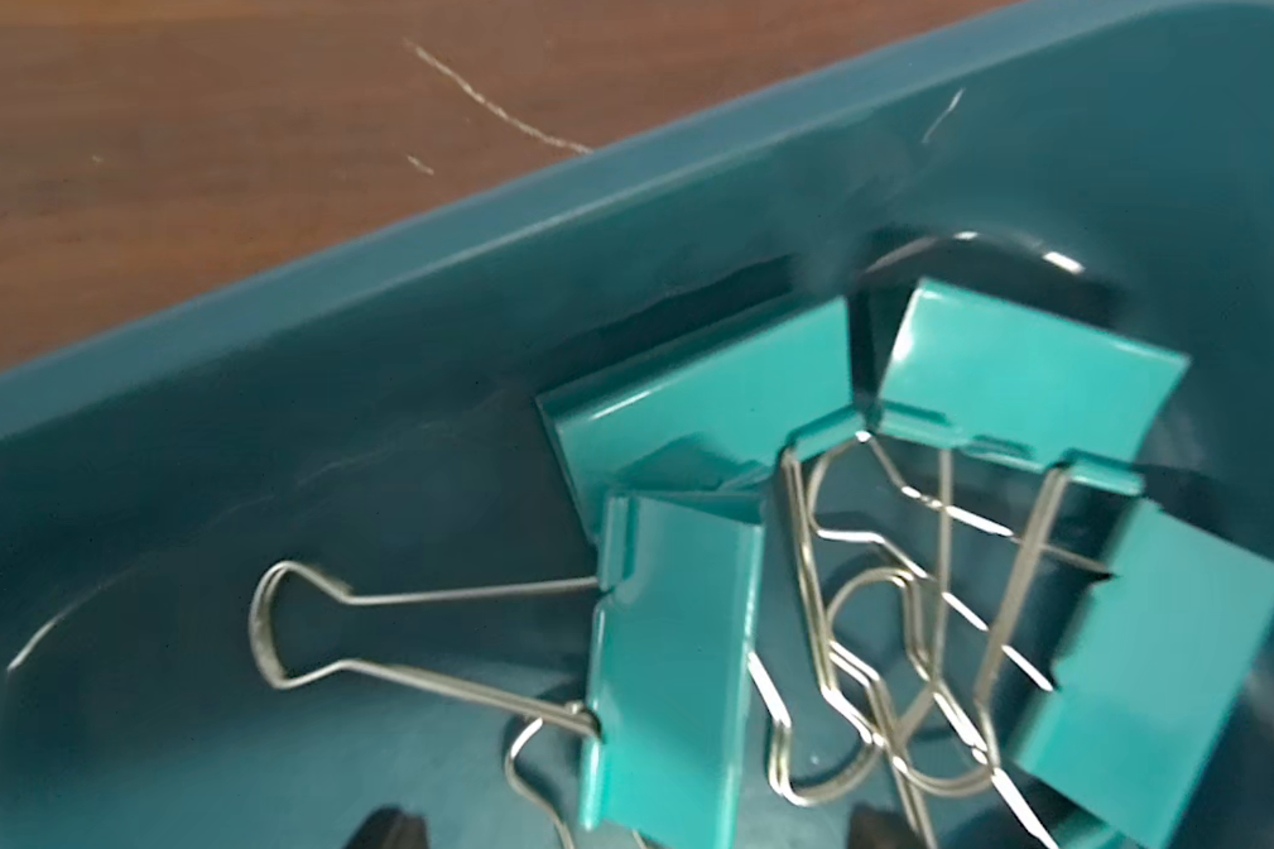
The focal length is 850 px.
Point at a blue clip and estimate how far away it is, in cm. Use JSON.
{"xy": [1015, 387], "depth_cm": 14.6}
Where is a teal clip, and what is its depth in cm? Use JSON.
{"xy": [1167, 634], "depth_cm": 14.8}
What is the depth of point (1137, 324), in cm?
16.4
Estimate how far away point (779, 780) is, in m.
0.146
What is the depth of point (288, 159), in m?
0.144
